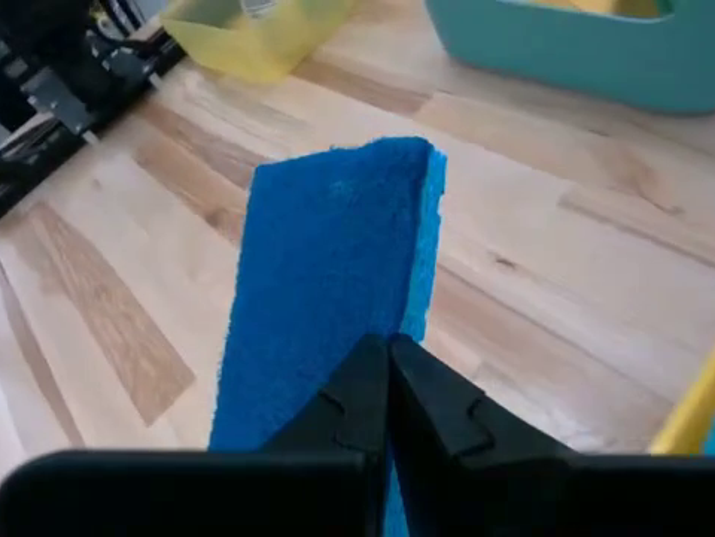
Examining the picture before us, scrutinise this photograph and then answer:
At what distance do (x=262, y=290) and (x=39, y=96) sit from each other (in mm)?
692

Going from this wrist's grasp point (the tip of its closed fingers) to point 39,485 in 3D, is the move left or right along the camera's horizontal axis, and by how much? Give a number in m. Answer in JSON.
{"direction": "left", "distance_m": 0.031}

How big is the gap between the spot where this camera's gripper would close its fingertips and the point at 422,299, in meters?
0.02

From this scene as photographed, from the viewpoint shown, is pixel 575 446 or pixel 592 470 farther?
pixel 575 446

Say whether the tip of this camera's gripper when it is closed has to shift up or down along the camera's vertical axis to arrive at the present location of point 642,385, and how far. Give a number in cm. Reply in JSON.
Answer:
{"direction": "down", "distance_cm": 4.1}

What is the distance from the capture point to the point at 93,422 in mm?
345

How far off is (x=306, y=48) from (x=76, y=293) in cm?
33.7

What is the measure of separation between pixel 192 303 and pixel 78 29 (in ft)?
1.30

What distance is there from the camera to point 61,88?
615 millimetres

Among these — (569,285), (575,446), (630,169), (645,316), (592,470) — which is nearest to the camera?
(592,470)

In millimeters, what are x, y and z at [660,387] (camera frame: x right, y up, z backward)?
(153, -60, -247)

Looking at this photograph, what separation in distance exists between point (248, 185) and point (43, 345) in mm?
227

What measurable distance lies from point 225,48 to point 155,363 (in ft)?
1.11

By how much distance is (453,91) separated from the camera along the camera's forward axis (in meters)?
0.41

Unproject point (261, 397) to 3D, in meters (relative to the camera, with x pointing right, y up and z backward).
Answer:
(-0.025, -0.033, -0.124)

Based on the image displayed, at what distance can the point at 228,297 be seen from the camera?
369 millimetres

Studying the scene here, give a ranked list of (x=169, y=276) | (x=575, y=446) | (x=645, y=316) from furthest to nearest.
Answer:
1. (x=169, y=276)
2. (x=645, y=316)
3. (x=575, y=446)

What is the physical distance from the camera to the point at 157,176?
1.624 ft

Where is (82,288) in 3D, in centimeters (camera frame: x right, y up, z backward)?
(-25.4, -1.9, -43.7)

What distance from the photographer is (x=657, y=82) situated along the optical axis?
0.30 metres

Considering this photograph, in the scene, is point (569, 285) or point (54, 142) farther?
point (54, 142)

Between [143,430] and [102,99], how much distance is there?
44.3 centimetres

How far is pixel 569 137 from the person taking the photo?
349 millimetres

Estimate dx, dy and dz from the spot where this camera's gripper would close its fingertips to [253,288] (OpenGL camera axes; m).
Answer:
(-0.036, 0.014, -0.026)

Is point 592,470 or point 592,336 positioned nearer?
point 592,470

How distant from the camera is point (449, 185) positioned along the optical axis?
1.179ft

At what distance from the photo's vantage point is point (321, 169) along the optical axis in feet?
0.43
